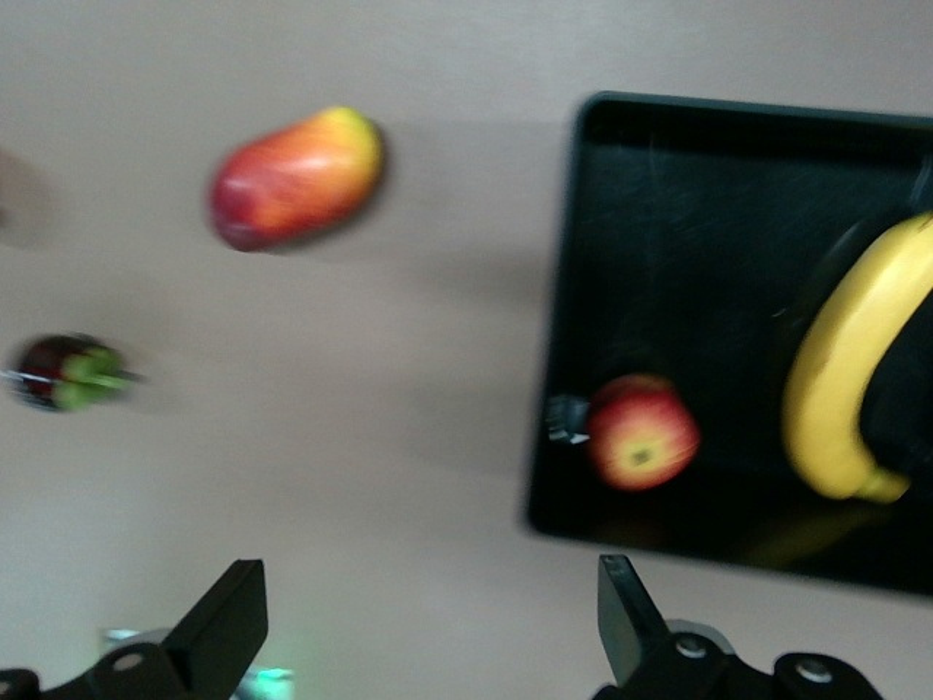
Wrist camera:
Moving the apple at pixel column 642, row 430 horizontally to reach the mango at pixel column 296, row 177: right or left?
Left
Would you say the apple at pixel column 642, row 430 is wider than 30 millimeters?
Yes
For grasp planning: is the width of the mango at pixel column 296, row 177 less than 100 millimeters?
Yes
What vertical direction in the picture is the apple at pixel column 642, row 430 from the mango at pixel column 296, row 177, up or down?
Down
